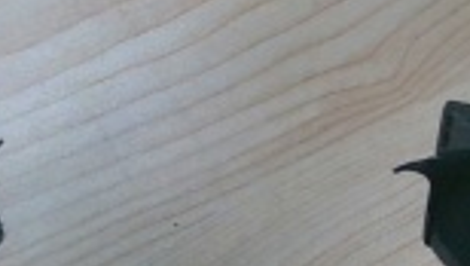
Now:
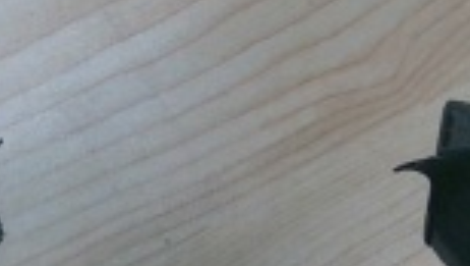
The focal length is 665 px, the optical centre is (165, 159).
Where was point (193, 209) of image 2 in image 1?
[201, 195]
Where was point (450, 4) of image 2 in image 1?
[448, 9]
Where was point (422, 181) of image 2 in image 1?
[421, 179]
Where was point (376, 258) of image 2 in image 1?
[375, 245]
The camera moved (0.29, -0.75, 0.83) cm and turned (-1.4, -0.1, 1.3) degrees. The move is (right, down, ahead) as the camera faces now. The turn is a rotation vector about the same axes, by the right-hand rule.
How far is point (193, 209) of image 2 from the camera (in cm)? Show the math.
In image 1: (201, 195)
Lens distortion: small
Corrected for the turn = (201, 195) rotated by (1.4, 0.1, -1.3) degrees = (203, 178)
Shift in y = 178 − 209 = -31 px
Pixels from centre = 178 − 159 = 19 px
Depth = (focal length × move down − pixels from centre × move ahead) / shift = (665 × (-0.75) − 19 × 0.83) / (-31) = (-498.75 − 15.77) / (-31) = -514.52 / (-31) = 16.6 cm
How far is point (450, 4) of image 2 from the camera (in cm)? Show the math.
In image 1: (448, 9)
Lens distortion: small
Corrected for the turn = (448, 9) rotated by (1.4, 0.1, -1.3) degrees = (447, -15)
Shift in y = -15 − 4 = -19 px
Pixels from centre = -15 − 159 = -174 px
Depth = (focal length × move down − pixels from centre × move ahead) / shift = (665 × (-0.75) − (-174) × 0.83) / (-19) = (-498.75 − (-144.42)) / (-19) = -354.33 / (-19) = 18.6 cm
